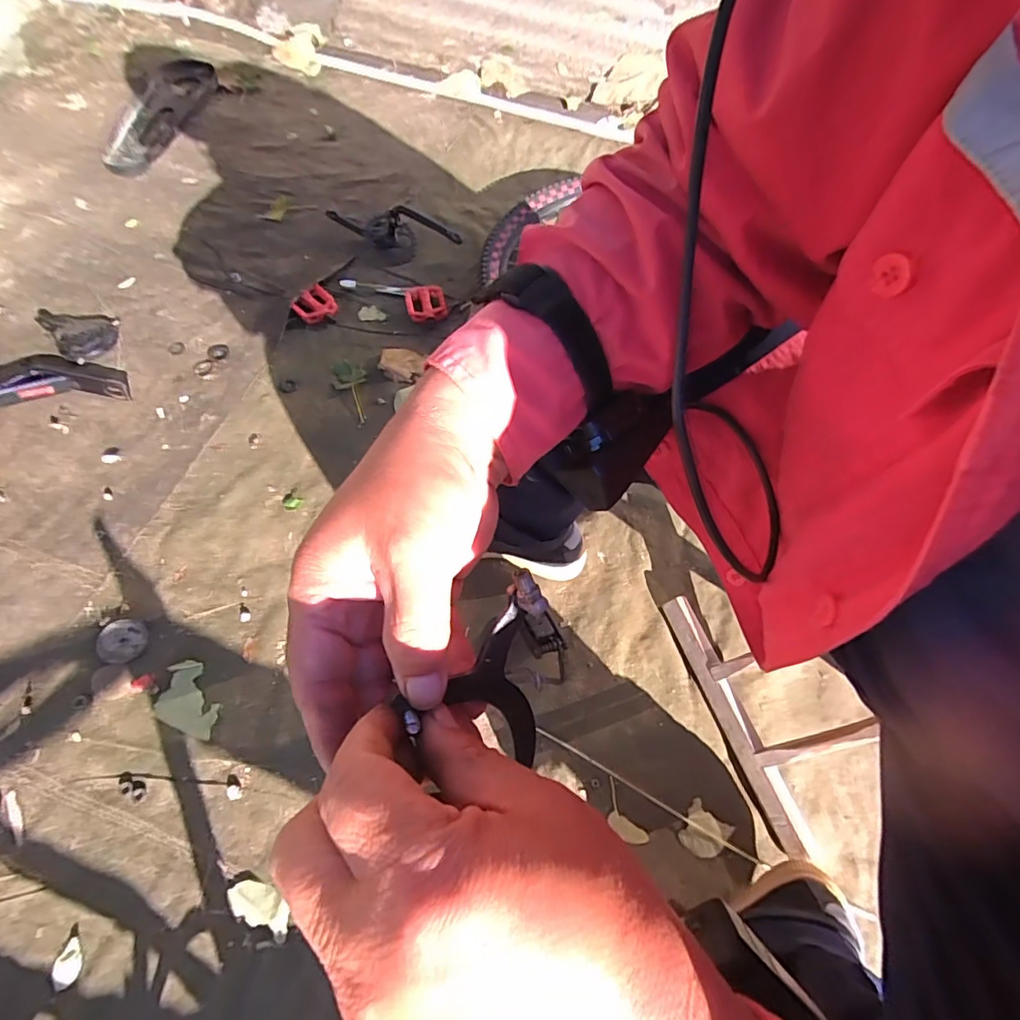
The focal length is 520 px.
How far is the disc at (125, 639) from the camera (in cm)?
68.9
